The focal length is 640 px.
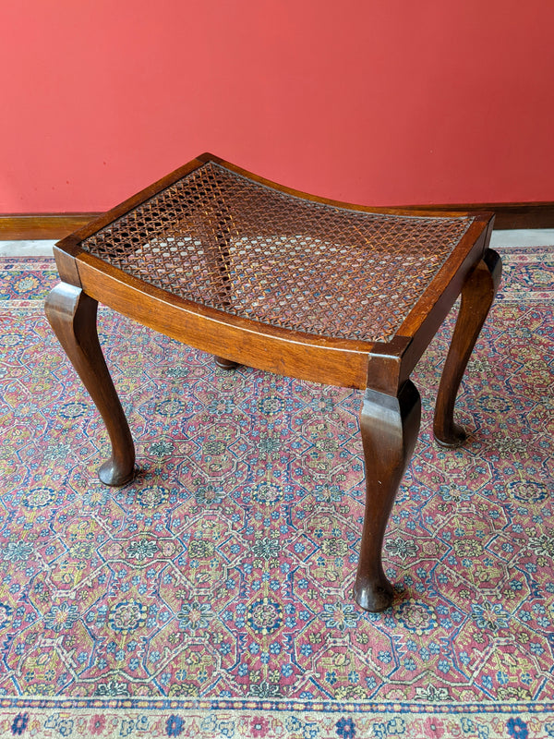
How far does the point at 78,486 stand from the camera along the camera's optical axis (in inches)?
58.6

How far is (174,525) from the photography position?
1394 mm

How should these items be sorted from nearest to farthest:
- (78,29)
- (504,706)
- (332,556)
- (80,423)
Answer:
(504,706) → (332,556) → (80,423) → (78,29)

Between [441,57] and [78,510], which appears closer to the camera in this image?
[78,510]

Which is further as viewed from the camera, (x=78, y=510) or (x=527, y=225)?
(x=527, y=225)

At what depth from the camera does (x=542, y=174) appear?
229 cm

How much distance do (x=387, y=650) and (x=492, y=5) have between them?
6.22 feet

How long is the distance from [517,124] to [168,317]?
1.66 m

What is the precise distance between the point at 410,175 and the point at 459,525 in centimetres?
138

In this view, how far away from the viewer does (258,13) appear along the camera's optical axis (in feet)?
6.61

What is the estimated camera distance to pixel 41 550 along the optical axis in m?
1.35

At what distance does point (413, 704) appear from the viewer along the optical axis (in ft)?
3.52

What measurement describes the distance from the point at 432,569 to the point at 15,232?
1975 mm

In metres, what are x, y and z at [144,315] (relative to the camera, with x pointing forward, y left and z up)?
(1.14, 0.23, 0.10)

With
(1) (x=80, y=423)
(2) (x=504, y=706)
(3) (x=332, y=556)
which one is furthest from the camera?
(1) (x=80, y=423)

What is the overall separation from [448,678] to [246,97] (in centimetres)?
183

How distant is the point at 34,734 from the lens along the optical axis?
1.06 meters

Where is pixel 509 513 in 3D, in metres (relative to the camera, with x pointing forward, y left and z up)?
(1.39, -0.50, -0.31)

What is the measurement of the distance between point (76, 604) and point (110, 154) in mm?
1606

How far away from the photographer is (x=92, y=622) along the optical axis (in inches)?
47.9

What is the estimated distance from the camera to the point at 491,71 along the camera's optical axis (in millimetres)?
2100

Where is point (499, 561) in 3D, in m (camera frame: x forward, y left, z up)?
(1.29, -0.45, -0.39)

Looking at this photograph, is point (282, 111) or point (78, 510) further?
point (282, 111)
